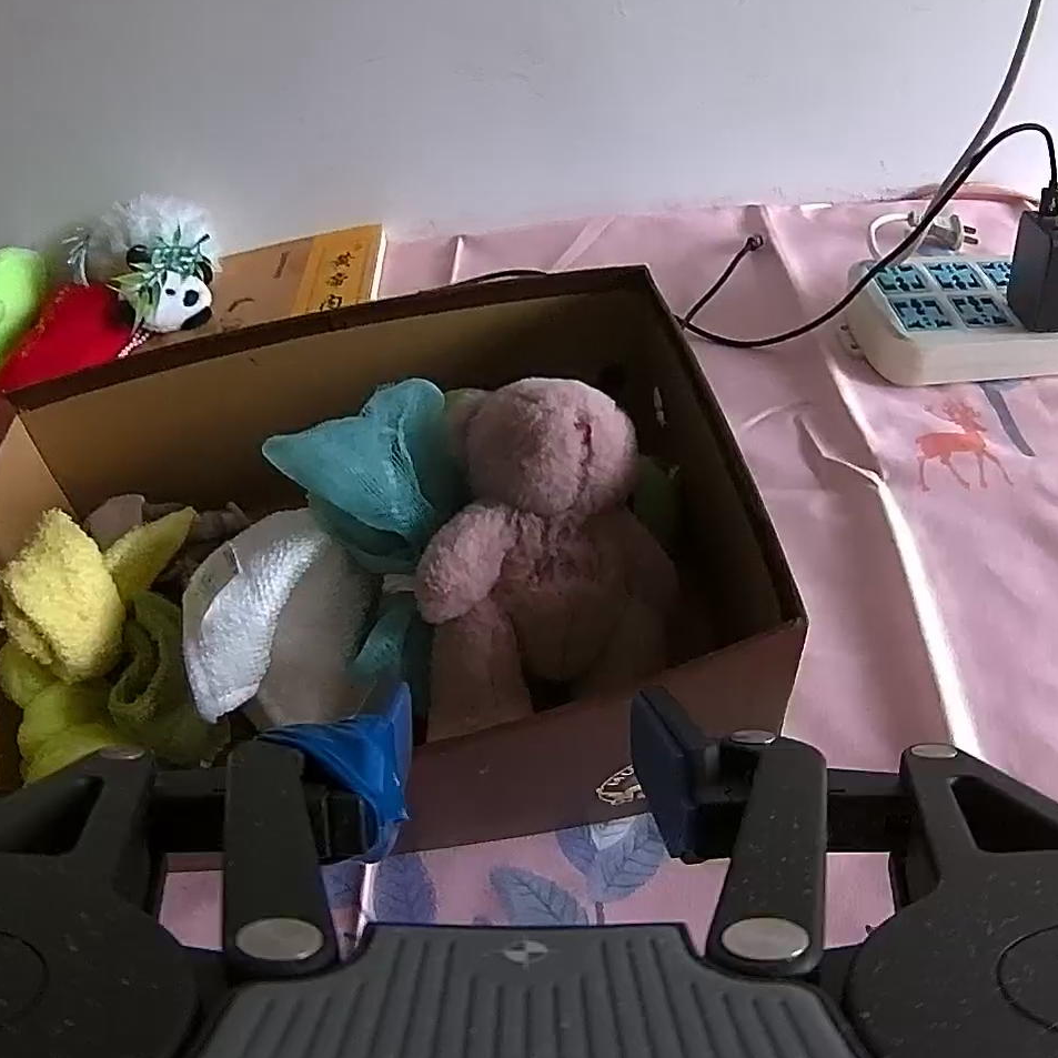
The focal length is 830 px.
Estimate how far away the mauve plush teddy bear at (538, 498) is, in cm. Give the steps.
Physical span ~ 10.6 cm
Endpoints: (528, 380), (555, 681)
Span in pixels = sqrt((555 - 528)**2 + (681 - 380)**2) = 302 px
Depth = focal length * physical span / span in pixels = 830 * 10.6 / 302 = 29.1 cm
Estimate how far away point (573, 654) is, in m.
0.28
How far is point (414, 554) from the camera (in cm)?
30.1
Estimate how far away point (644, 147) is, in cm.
57.8
